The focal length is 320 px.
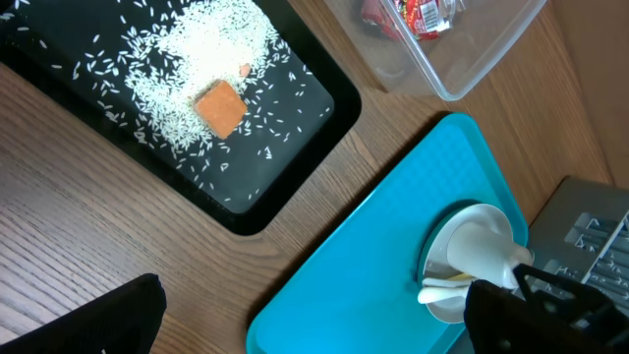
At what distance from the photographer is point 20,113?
24.9cm

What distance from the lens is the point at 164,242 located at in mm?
310

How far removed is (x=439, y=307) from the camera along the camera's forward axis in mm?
470

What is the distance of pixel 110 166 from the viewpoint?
11.03 inches

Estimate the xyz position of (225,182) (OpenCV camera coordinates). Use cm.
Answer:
(-9.1, 0.5, 32.1)

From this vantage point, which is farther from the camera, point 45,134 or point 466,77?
point 466,77

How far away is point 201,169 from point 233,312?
0.164 meters

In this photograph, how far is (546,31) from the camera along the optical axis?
0.480 metres

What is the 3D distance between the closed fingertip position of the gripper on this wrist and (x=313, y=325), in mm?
337

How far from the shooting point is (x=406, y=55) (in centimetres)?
29.2

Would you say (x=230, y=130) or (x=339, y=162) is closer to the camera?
(x=230, y=130)

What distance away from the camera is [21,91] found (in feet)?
0.809

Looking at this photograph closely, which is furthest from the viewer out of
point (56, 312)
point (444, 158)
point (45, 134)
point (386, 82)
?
point (444, 158)

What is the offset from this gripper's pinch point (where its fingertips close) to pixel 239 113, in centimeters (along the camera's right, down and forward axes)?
(-6.9, -9.2, 19.7)

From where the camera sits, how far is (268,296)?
0.367 m

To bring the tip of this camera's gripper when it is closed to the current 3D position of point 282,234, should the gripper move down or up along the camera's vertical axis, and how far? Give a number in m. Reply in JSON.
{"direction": "down", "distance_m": 0.030}

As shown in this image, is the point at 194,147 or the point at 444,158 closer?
the point at 194,147

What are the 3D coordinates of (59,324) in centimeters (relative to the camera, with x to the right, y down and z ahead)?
(-5.1, 2.9, 6.3)

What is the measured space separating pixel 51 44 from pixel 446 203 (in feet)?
1.520

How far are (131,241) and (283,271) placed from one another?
16.1 centimetres

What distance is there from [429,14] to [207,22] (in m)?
0.244

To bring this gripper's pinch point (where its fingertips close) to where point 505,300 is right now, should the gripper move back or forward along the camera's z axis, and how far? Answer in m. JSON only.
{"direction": "back", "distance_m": 0.017}

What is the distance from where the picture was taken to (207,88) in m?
0.298

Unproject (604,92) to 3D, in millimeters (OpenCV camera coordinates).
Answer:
(473, -139, 517)

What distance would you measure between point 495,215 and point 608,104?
0.289 metres

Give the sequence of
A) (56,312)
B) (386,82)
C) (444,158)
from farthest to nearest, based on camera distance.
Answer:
(444,158) → (386,82) → (56,312)

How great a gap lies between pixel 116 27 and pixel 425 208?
39.6 cm
